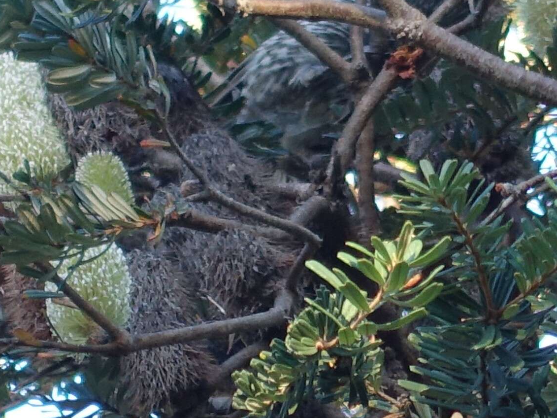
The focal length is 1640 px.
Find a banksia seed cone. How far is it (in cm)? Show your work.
Pixel: (17, 121)
Endpoints: (1, 54), (31, 175)
Apparent size = sqrt((31 - 1)^2 + (175 - 54)^2) = 125 px
Actual size: about 7.5 cm
Distance from the camera = focal length * actual size / apparent size = 1640 * 7.5 / 125 = 98.4 cm
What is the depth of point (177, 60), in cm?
123.1
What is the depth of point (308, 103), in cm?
143.3
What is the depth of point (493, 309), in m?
0.85
